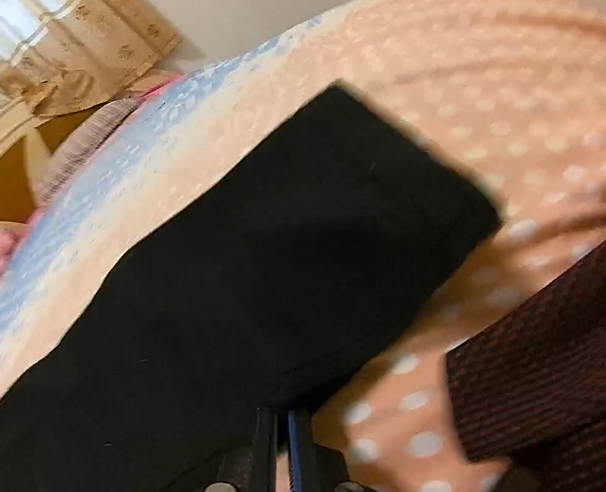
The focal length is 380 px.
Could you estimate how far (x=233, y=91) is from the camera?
519 millimetres

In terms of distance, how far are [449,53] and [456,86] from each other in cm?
5.0

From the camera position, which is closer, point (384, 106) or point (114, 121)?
point (384, 106)

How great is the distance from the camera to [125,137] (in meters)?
1.034

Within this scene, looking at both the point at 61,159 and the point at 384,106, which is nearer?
the point at 384,106

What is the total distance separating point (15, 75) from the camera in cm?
137.2

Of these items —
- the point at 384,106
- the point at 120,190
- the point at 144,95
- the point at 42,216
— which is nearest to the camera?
the point at 384,106

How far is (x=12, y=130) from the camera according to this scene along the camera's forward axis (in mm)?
1407

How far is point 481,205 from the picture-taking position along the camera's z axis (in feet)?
0.432

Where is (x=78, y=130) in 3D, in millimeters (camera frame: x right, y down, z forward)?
(-980, -569, 1467)

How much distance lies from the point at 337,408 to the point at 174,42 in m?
2.151

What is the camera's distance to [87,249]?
1.553 feet

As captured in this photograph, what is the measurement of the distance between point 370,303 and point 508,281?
0.170 feet

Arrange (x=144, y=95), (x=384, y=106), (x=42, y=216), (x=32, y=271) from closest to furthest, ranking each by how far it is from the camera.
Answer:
(x=384, y=106), (x=32, y=271), (x=42, y=216), (x=144, y=95)

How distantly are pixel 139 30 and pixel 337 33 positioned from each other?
1.782 meters

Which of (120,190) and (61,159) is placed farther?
(61,159)

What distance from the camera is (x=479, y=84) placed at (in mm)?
198

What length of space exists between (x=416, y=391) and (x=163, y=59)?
7.143ft

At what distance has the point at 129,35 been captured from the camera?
1.633 m

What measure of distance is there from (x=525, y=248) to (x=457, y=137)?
74 mm

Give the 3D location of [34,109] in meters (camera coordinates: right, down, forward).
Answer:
(-1.247, -0.739, 1.443)

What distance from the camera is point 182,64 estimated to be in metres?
1.904

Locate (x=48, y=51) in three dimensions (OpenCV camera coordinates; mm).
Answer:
(-1218, -1066, 1441)
